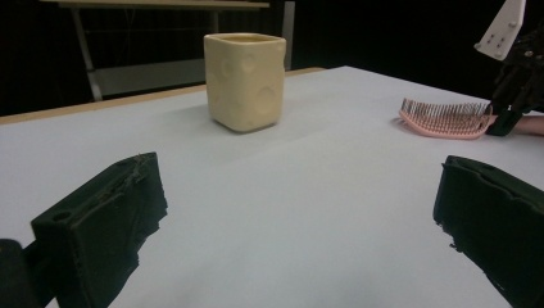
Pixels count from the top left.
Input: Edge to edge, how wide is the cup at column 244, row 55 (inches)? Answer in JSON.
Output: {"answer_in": 4}
